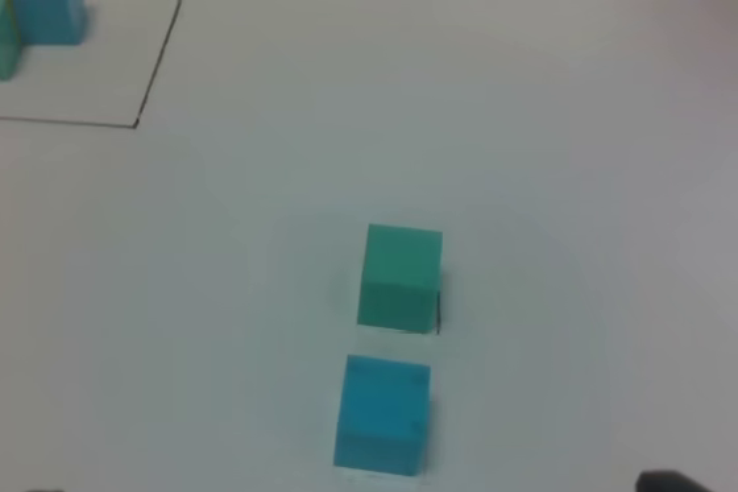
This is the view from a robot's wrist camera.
The real-world width of the blue cube at pixel [382, 413] is close to 41 mm.
The width across the teal-green cube at pixel [402, 276] works out to 39 mm.
The z-distance from the camera to the teal-green cube at pixel [402, 276] is 399 mm.
